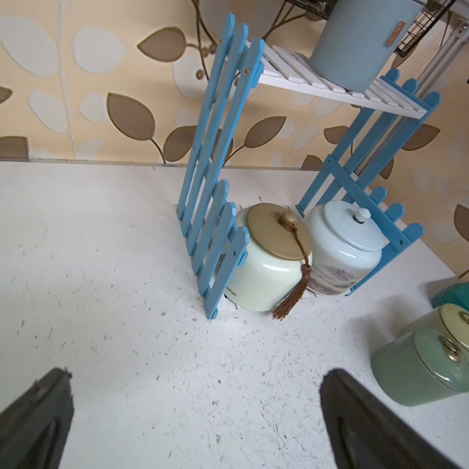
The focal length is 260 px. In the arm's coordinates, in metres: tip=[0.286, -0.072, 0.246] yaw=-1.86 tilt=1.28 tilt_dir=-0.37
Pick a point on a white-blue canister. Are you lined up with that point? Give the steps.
White-blue canister: pixel (367, 26)
Going straight down, the gripper lands at: (134, 467)
Offset right in the image ≈ 0.148 m
Offset up in the image ≈ 0.288 m
Image right, in the arm's axes = (cos(yaw), sin(yaw)) = (cos(-1.86), sin(-1.86)) = (-0.285, -0.958)
Image up, in the arm's axes = (-sin(yaw), cos(yaw)) = (0.958, -0.285)
Move = offset right · image right + offset up · image up = 0.148 · (-0.285, -0.958) + 0.288 · (0.958, -0.285) = (0.234, -0.224) m
New position = tip + move = (0.286, -0.072) + (0.234, -0.224) = (0.520, -0.296) m
Length of the move = √(0.234² + (-0.224)²) = 0.324 m
Lined up (within 0.02 m)? 0.324 ≥ 0.02, so no
